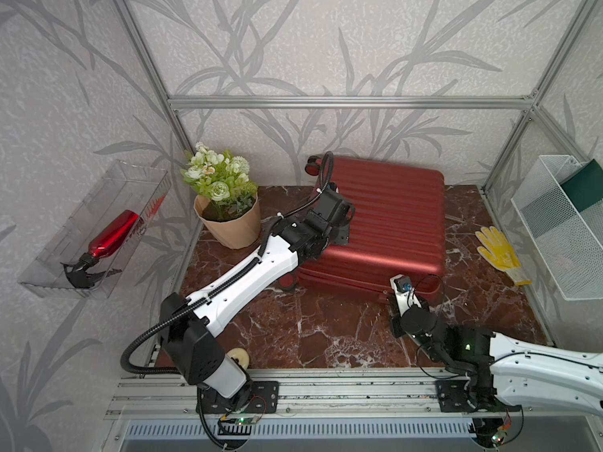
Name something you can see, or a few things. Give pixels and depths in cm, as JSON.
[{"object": "beige slotted plastic scoop", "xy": [452, 205], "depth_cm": 117.8}]
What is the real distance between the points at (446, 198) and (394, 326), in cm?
69.3
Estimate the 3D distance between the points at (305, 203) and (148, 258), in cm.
61.3
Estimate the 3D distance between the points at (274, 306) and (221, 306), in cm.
49.5
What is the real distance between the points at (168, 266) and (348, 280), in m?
0.64
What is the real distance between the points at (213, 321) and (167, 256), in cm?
69.7
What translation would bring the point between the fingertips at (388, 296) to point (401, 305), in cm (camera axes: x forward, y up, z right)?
-10.6, 1.0, 1.1
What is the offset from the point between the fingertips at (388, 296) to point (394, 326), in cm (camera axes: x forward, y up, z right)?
-10.2, -3.9, -0.5
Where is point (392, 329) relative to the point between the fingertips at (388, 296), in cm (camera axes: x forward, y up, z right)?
-10.0, -4.8, -0.9
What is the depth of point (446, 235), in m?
1.08
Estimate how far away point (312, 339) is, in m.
0.85
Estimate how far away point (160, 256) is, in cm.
96.0
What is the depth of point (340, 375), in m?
0.81
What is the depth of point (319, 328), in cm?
86.6
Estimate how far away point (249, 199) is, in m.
1.01
